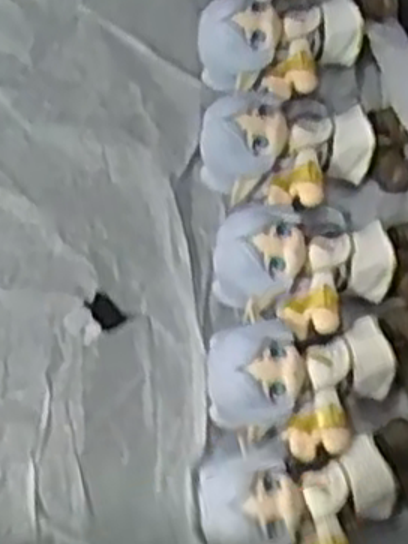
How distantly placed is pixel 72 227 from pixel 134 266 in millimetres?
23

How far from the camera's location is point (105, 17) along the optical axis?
334mm

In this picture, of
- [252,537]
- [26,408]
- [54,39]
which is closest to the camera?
[252,537]

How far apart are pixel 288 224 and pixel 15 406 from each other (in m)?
0.093

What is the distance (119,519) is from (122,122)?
4.87 inches

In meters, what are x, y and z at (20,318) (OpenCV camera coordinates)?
(-0.054, 0.014, 0.300)

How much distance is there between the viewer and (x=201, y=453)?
0.289m

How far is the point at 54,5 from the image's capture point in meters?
0.332

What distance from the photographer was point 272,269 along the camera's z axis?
11.28 inches

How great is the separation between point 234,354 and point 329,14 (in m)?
0.114

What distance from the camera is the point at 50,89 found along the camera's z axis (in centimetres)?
32.4

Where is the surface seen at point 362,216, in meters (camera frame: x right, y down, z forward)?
(0.049, -0.017, 0.319)

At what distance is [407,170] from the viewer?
31.2 cm

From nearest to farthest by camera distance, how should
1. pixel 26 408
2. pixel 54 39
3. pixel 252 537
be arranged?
pixel 252 537, pixel 26 408, pixel 54 39

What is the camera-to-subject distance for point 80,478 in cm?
28.4

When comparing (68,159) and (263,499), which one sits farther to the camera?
(68,159)

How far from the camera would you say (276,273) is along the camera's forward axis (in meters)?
0.287

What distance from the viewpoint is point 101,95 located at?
0.326 m

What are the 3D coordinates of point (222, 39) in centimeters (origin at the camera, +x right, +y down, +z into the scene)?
(0.6, -7.1, 30.8)

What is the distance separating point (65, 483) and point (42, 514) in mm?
10

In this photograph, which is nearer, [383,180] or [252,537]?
[252,537]
